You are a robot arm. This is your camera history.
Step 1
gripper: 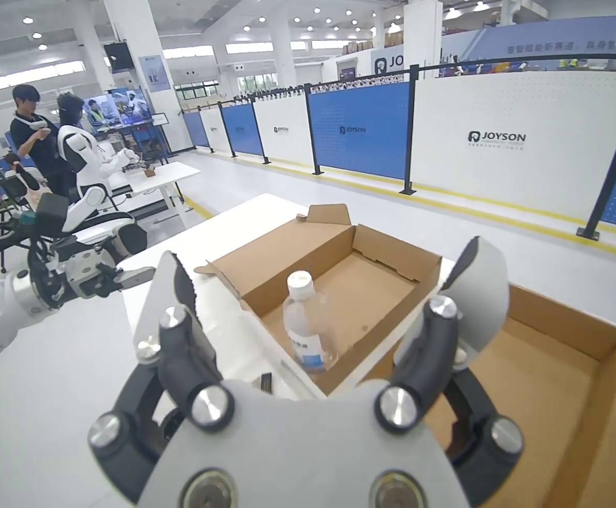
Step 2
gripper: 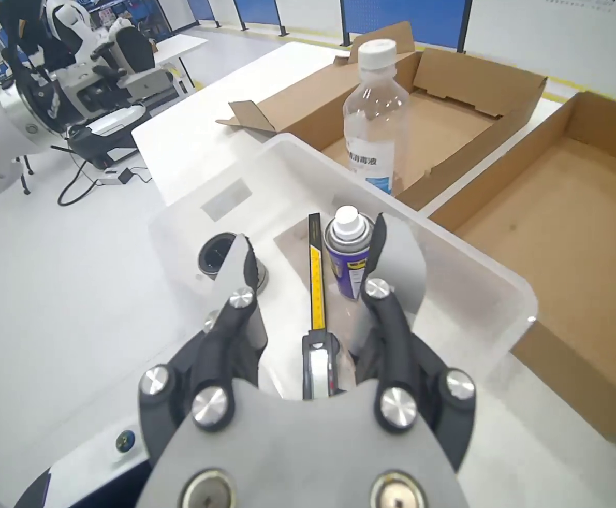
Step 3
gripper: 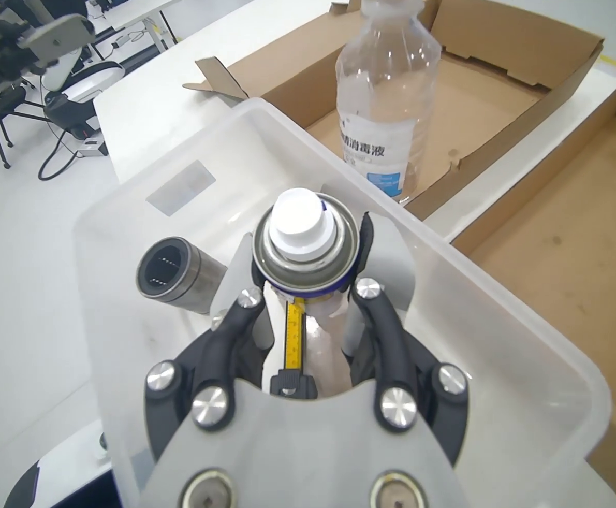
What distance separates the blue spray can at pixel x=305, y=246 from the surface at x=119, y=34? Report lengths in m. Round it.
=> Best guess: 5.5m.
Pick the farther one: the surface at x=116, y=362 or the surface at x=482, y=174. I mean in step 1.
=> The farther one is the surface at x=482, y=174.
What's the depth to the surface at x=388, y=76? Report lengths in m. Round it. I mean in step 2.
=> Close to 0.2m.
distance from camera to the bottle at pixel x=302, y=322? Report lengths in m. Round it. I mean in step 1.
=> That's 0.3m.
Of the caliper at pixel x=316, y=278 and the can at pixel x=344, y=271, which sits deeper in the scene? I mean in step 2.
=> Farther: the caliper
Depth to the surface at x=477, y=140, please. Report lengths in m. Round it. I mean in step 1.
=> The camera is 1.9m from the surface at x=477, y=140.
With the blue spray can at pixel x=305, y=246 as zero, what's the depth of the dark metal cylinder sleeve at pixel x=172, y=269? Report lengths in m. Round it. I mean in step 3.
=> Close to 0.1m.
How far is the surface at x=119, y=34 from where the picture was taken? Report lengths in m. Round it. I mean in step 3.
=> 3.3m or so.
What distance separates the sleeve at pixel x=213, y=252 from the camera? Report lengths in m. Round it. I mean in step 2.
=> 0.3m or so.
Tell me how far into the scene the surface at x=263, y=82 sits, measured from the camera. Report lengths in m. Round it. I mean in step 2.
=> Somewhere near 0.6m.
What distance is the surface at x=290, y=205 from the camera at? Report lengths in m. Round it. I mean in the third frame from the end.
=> Its depth is about 0.9m.
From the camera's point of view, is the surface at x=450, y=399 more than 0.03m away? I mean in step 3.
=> Yes
